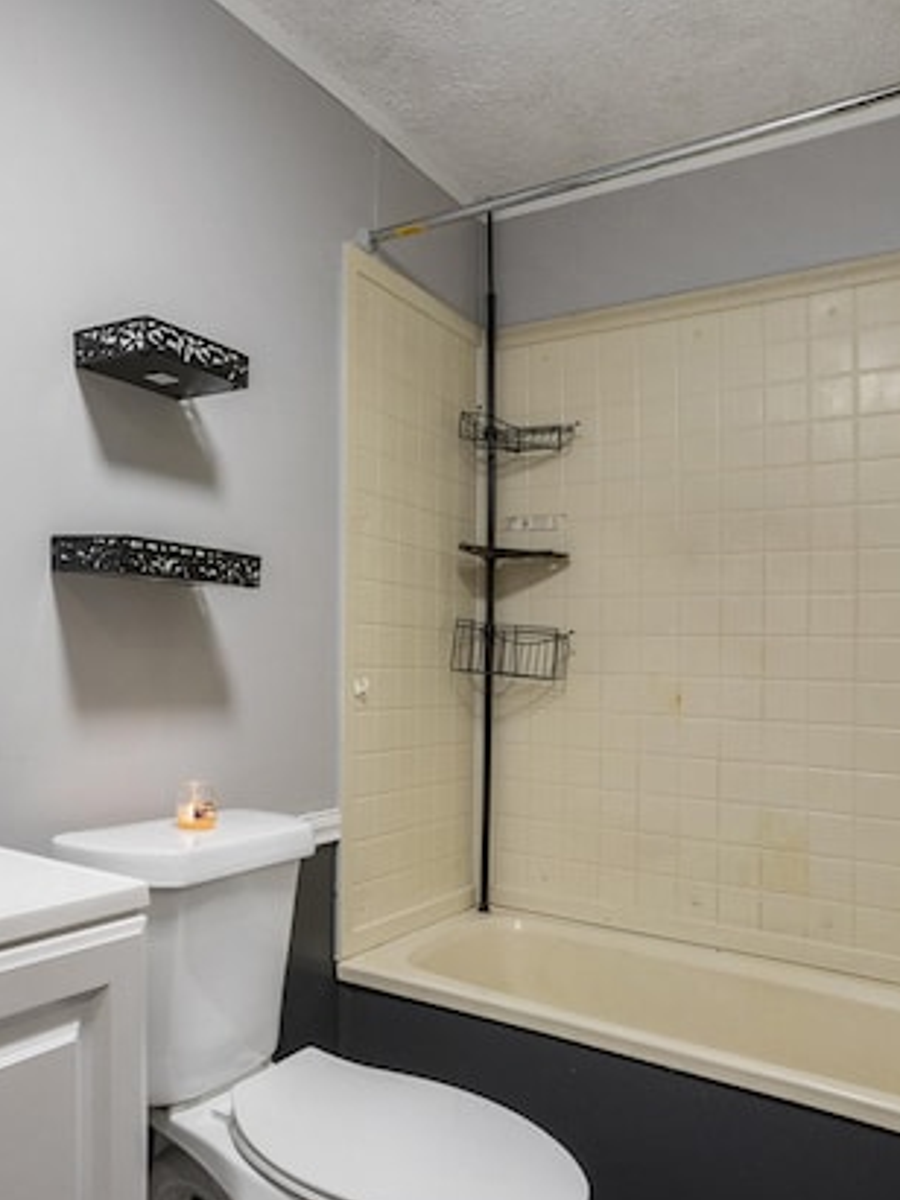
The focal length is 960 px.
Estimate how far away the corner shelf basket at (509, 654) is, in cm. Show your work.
Edge pixels: (451, 645), (570, 656)
True size ≈ 34.1 cm
Size in pixels = √((570 − 451)² + (656 − 645)²) = 120 px
Distance from the camera = focal length × true size ÷ size in pixels = 960 × 34.1 ÷ 120 = 272.8 cm
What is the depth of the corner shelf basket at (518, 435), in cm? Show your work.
Edge pixels: (457, 425), (573, 441)
True size ≈ 33.5 cm
Size in pixels = √((573 − 457)² + (441 − 425)²) = 117 px
Distance from the camera = focal length × true size ÷ size in pixels = 960 × 33.5 ÷ 117 = 274.9 cm
